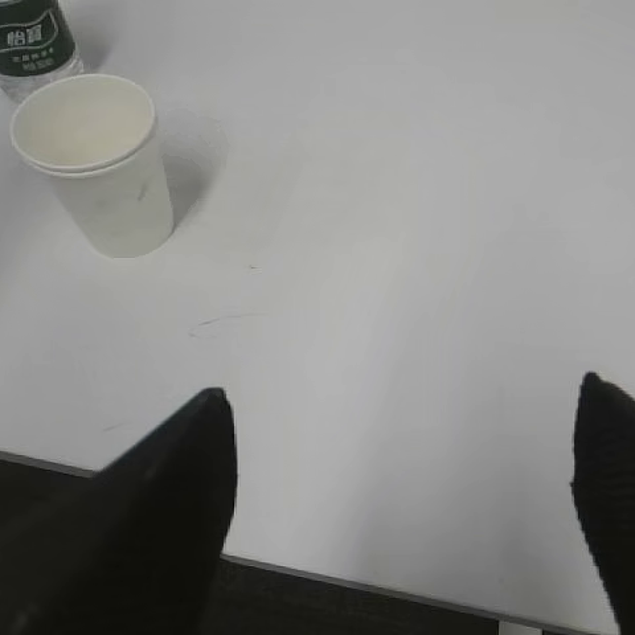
<question>I want to know the distance between the gripper fingertips and the cup.</question>
<answer>Close to 345 mm.</answer>
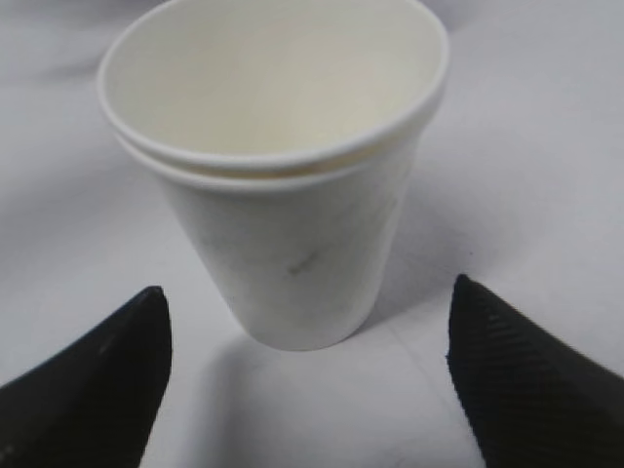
<question>I want to know the distance between the gripper fingertips and the cup.</question>
<answer>Close to 68 mm.</answer>
